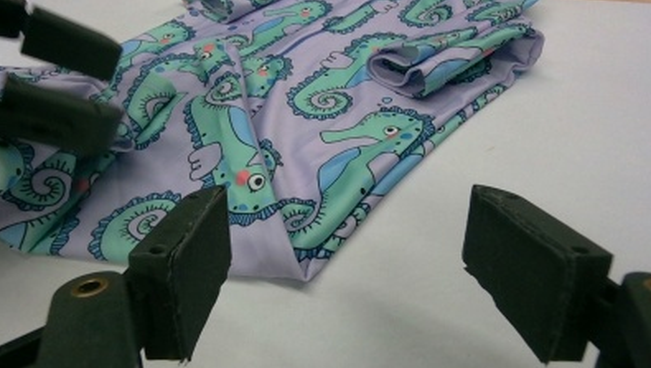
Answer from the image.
- How far does the camera sit from the folded hem seen at column 289, row 235 in mm?
- approximately 155 mm
- How far is point column 516, row 81 to the folded hem seen at column 289, row 235 in mm?
- approximately 181 mm
- Give me the range from the camera to point column 391, row 117. Measure in mm.
- approximately 212 mm
- Between point column 183, row 96 and point column 228, row 32, how far is it in mm?
- approximately 106 mm
- What is the true 3D distance from point column 234, row 30 to point column 546, row 25 in mm?
- approximately 254 mm
- Need depth of point column 546, row 25 from the camera. Measure in mm.
- approximately 280 mm
